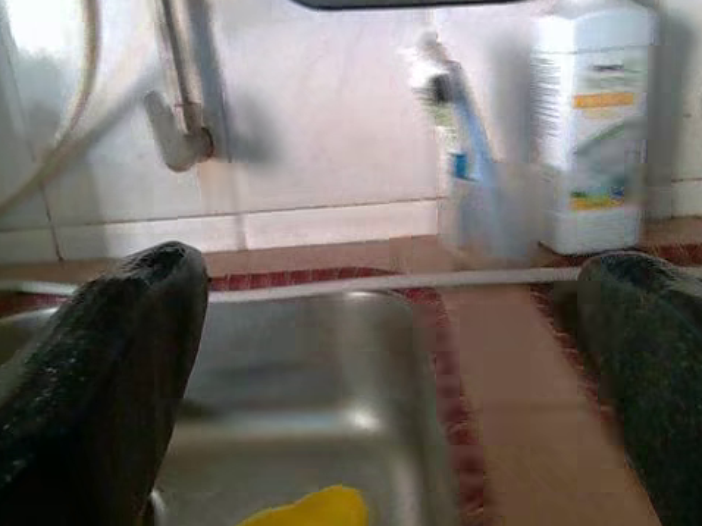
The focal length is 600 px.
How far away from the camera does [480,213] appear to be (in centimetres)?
43.8

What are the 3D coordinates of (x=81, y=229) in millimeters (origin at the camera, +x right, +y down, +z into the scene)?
(-263, -33, 569)

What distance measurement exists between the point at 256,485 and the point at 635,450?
0.446 metres

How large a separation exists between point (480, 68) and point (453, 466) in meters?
0.344

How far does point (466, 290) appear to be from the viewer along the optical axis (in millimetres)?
444

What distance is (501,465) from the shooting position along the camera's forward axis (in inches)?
10.80

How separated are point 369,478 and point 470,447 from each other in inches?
8.17

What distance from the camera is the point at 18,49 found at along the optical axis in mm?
508

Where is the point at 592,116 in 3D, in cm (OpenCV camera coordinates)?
(18.0, -10.9, 43.6)

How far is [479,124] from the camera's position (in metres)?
0.419

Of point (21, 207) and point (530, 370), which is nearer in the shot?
point (530, 370)

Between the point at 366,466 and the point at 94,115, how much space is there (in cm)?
38.9

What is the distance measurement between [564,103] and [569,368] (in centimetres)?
20.8

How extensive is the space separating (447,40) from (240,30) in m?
0.178

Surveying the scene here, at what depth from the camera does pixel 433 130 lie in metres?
0.521

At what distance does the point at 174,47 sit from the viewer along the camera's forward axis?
1.564 ft

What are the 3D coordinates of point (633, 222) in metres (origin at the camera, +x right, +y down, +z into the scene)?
(0.226, -0.033, 0.472)

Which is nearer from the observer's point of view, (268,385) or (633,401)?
(633,401)

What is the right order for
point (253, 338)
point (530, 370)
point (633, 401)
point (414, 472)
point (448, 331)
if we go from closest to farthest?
1. point (633, 401)
2. point (530, 370)
3. point (448, 331)
4. point (414, 472)
5. point (253, 338)

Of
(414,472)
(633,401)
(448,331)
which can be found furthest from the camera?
(414,472)

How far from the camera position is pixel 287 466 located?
1.646ft

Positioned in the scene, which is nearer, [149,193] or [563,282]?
[563,282]

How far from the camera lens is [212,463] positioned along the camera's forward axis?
0.514 metres
